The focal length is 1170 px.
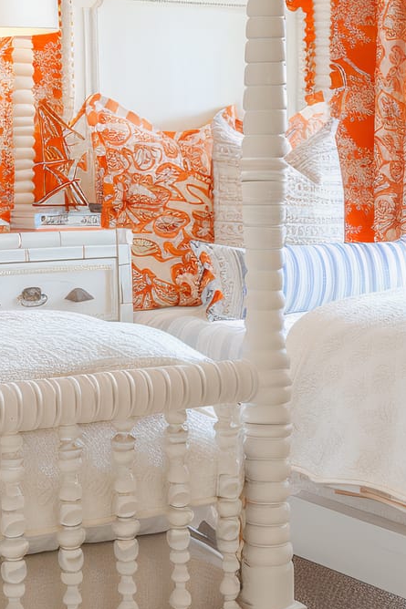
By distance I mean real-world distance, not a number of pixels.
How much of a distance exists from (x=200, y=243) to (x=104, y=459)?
1.76 meters

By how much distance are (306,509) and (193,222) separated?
1.46 m

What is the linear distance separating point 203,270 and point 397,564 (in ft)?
4.90

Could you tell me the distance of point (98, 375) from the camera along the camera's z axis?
1.50 m

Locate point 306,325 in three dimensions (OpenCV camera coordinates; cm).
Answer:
(20, 4, 232)

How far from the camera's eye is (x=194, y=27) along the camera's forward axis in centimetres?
396

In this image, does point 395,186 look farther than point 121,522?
Yes

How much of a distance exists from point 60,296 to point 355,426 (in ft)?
4.30

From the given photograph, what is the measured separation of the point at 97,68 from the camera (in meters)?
3.78

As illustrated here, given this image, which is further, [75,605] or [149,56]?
[149,56]

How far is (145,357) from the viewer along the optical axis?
162 cm

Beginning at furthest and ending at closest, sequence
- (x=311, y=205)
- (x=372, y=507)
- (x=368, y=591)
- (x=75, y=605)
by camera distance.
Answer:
(x=311, y=205), (x=368, y=591), (x=372, y=507), (x=75, y=605)

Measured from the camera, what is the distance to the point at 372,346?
2.12 metres

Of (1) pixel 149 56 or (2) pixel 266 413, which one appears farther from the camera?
(1) pixel 149 56

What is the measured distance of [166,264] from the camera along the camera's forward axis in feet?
11.4

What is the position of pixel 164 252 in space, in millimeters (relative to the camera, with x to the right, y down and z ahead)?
(-114, -156, 3485)

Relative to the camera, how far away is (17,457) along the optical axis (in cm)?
144

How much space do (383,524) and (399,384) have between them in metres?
0.27

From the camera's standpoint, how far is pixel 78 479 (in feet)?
4.97

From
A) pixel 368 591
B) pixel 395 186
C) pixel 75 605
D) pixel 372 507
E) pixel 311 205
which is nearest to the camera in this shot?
pixel 75 605

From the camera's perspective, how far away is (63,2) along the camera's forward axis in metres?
3.71

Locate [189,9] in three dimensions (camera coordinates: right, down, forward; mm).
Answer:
(-46, -998, 3944)

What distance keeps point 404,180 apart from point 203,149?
0.89 m
